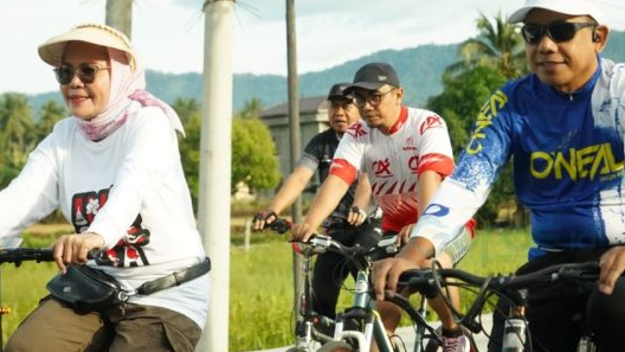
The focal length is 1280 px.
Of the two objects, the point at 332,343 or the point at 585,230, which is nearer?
the point at 585,230

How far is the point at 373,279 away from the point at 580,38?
1.10 m

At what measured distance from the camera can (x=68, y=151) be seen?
187 inches

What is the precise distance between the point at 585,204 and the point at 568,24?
1.93ft

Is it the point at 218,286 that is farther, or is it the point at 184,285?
the point at 218,286

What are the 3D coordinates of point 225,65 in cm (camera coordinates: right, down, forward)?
(-79, -99, 1156)

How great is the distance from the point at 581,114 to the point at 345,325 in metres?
2.28

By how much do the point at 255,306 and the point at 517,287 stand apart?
13331mm

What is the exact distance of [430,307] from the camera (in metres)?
7.59

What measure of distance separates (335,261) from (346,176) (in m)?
0.62

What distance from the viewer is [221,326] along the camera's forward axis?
38.2ft

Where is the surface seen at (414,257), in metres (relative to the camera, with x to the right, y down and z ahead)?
(0.30, 0.24, 3.80)

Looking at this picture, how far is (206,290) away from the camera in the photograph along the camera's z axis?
15.2 feet

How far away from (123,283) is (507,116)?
1.45m

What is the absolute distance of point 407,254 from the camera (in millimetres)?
3797

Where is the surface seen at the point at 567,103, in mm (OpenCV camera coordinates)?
(834, -236, 4216)

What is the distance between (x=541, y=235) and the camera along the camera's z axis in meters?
4.30

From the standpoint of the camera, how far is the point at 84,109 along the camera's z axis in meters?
4.57

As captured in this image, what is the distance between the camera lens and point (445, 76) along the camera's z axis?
78.3 m

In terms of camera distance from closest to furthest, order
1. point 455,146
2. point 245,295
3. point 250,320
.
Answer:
point 250,320, point 245,295, point 455,146

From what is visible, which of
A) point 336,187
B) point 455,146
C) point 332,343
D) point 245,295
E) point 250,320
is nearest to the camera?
point 332,343

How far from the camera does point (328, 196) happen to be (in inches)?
288

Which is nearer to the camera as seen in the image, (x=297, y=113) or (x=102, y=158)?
(x=102, y=158)
